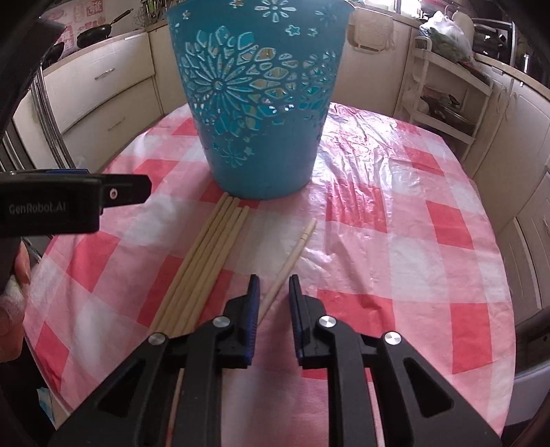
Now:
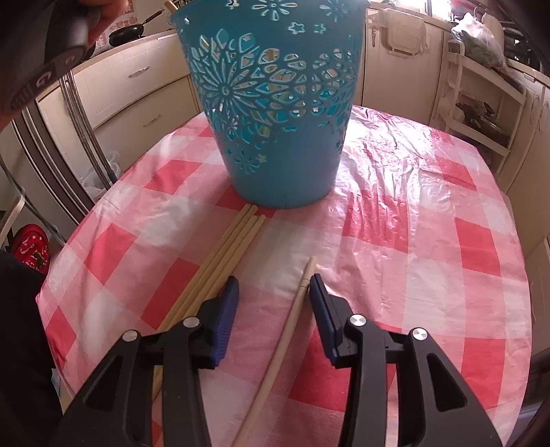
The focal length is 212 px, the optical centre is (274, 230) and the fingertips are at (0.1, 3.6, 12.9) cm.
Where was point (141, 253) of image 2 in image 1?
[128, 255]
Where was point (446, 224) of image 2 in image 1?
[418, 206]
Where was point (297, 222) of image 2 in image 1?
[281, 211]
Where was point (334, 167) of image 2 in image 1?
[313, 158]
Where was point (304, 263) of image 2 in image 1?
[294, 248]
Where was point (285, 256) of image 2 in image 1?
[275, 243]
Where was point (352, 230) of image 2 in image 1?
[335, 215]
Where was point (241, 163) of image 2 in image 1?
[227, 156]
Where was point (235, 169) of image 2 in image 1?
[220, 163]
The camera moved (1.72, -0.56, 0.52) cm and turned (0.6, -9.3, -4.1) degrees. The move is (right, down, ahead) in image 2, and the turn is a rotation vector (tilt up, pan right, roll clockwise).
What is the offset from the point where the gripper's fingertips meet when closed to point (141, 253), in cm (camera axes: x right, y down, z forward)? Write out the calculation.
Match in image 1: (128, 255)
Lens distortion: too large to triangulate
Estimated depth ≈ 15.3 cm
Right of the camera ≈ -11.3 cm
Down from the camera ≈ 2.0 cm
Offset = (right, down, depth) - fingertips = (-11.3, 2.0, 15.3) - (0.1, 3.6, 12.9) = (-11.4, -1.6, 2.4) cm
Between the fingers? no
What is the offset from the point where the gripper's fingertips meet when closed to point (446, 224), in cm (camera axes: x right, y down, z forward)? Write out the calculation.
Match in image 1: (418, 206)
Lens distortion: too large to triangulate
Estimated depth ≈ 14.3 cm
Right of the camera ≈ 15.3 cm
Down from the camera ≈ -0.6 cm
Offset = (right, down, depth) - fingertips = (15.3, -0.6, 14.3) - (0.1, 3.6, 12.9) = (15.2, -4.2, 1.4) cm
Between the fingers? no
